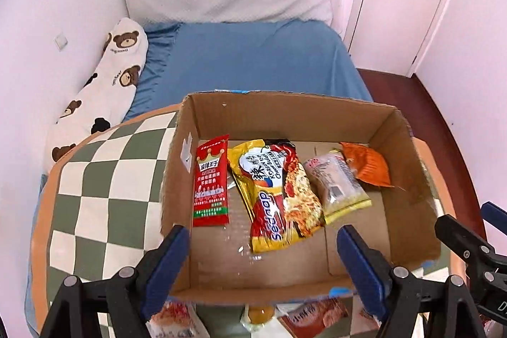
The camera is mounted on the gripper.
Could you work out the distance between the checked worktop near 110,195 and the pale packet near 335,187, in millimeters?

358

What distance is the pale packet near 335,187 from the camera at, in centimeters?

30.3

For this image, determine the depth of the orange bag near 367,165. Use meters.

0.309

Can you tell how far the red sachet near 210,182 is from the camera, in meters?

0.305

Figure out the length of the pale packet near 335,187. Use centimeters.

9.8

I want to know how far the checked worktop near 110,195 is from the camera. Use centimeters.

30.4

